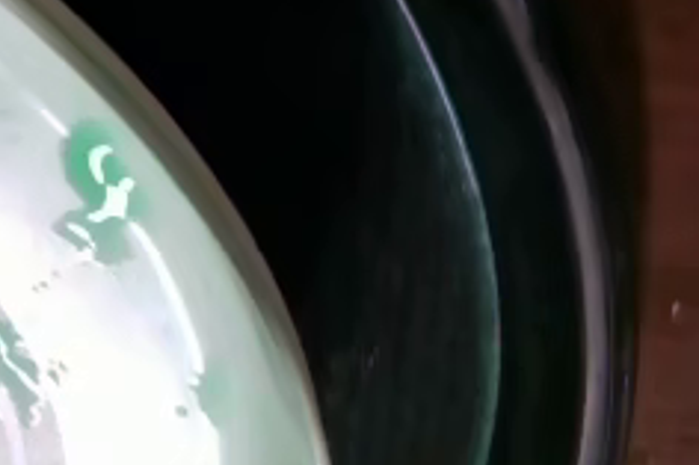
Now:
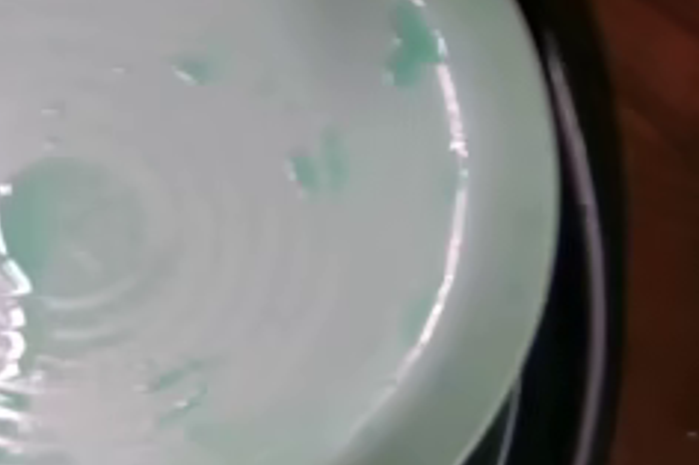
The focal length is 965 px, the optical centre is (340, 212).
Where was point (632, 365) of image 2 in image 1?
[673, 298]
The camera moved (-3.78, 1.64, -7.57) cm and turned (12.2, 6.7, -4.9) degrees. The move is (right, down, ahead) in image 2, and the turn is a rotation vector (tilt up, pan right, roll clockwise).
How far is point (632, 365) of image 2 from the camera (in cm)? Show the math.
In image 1: (673, 298)
Lens distortion: small
Without the rotation = (673, 298) rotated by (-12.2, -6.7, 4.9) degrees = (545, 530)
Parallax in y = 530 - 365 = 165 px
Pixels from centre = 530 - 212 = 318 px
Depth = (focal length × move down - pixels from centre × move ahead) / parallax = (965 × 1.64 - 318 × (-7.57)) / 165 = (1582.6 - (-2407.26)) / 165 = 3989.86 / 165 = 24.2 cm
